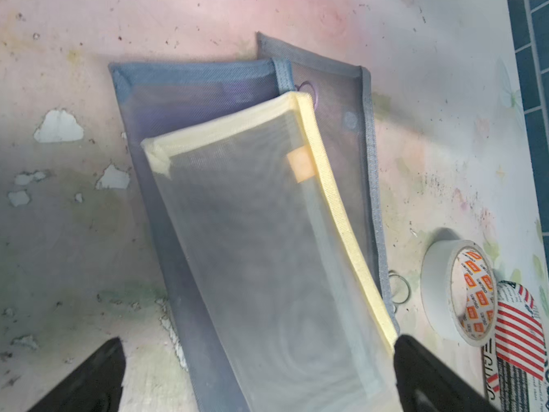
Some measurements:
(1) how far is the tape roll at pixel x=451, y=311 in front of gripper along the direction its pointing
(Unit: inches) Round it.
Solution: 4 inches
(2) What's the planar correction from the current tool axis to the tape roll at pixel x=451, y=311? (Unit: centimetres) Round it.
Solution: right 17 centimetres, then down 12 centimetres
